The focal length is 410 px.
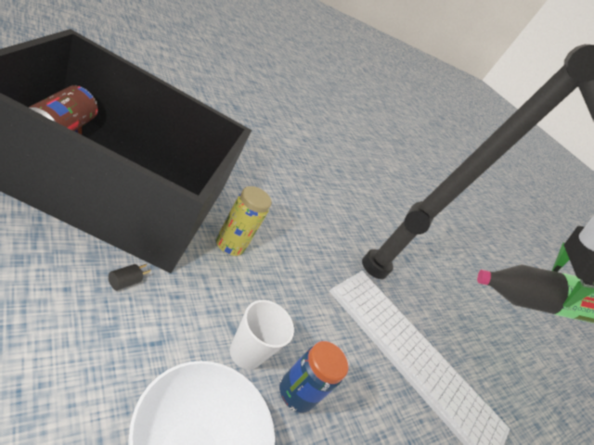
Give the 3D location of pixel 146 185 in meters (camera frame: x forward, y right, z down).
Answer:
(0.614, -0.227, -0.055)

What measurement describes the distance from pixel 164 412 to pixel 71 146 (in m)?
0.40

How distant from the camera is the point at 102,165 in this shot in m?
0.60

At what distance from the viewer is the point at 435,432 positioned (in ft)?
2.44

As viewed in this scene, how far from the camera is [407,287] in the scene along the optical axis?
1031mm

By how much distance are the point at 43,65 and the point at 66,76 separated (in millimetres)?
93

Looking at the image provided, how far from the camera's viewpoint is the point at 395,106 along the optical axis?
2218 mm

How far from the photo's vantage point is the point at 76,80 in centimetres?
84.5

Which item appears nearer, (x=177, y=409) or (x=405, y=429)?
(x=177, y=409)

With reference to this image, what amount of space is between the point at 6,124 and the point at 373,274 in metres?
0.77

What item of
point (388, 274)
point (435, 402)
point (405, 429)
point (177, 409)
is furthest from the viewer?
point (388, 274)

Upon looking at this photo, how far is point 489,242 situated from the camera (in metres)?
1.49

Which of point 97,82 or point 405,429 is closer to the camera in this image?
point 405,429

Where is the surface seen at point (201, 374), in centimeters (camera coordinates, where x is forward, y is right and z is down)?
(55.4, -12.9, 20.6)

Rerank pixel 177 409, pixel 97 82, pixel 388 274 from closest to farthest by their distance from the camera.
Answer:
pixel 177 409 → pixel 97 82 → pixel 388 274

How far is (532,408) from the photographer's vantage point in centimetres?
92.5

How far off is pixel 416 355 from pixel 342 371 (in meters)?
0.31

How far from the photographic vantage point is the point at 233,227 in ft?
2.52

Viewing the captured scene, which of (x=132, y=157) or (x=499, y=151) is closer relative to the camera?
(x=499, y=151)

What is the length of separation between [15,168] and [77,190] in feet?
0.33

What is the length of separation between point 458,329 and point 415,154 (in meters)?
0.98

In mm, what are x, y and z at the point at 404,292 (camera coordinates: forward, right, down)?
(1008, 265, 173)

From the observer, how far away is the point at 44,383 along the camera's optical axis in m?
0.50
